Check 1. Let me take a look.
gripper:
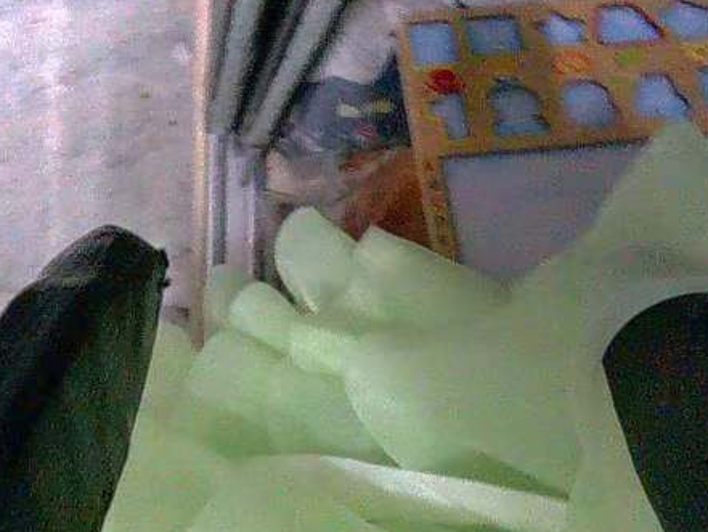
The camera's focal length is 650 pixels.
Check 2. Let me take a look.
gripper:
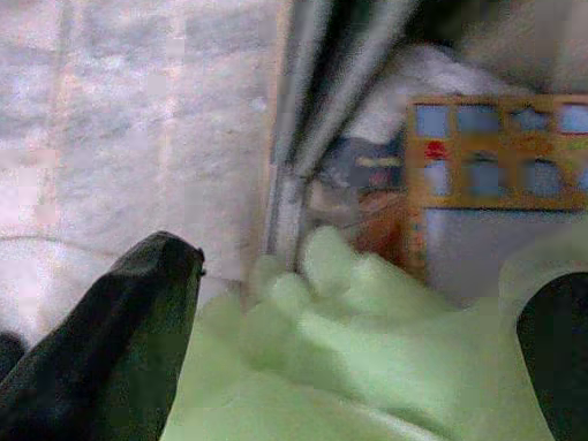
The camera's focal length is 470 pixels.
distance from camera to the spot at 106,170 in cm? 69.0
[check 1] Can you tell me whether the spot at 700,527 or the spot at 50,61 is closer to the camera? spot at 700,527
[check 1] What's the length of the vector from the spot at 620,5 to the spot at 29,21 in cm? 56.7
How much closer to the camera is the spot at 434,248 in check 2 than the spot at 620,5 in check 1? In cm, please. 5.5
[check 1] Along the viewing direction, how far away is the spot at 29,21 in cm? 64.5
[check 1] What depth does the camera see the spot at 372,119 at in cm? 42.0
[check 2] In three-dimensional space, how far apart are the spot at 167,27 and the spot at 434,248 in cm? 57.9
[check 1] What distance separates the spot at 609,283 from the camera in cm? 9.9
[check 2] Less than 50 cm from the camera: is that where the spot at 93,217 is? No
